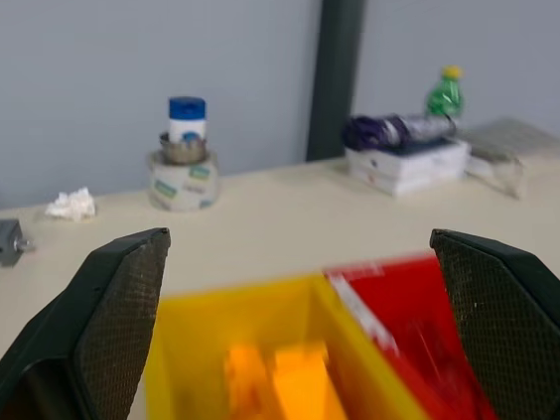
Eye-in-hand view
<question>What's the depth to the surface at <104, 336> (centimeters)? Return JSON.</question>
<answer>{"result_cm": 6.3}</answer>
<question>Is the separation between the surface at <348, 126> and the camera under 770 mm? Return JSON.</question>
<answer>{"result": true}</answer>
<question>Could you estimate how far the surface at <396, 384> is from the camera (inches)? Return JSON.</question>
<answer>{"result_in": 7.6}</answer>
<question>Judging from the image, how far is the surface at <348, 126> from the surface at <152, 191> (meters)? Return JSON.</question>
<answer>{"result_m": 0.297}</answer>
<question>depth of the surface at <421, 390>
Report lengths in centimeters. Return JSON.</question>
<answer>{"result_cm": 19.1}</answer>
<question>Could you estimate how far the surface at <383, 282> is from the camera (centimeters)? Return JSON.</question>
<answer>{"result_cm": 28.0}</answer>
